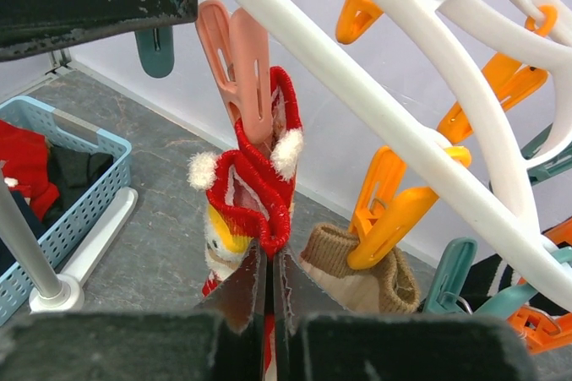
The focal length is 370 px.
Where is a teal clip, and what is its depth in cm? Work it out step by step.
Position in the image: (154, 40)
Edge pixels: (139, 56), (173, 50)
Size in pixels = √((173 - 139)² + (56 - 50)²) = 35 px
Real size ≈ 1.5 cm
Distance from the camera = focal length × real size / size in pixels = 370 × 1.5 / 35 = 15.9 cm
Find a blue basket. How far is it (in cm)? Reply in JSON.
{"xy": [69, 133], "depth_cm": 56.8}
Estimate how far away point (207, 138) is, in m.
0.696
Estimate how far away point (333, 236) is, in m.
0.160
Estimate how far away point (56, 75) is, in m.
0.745
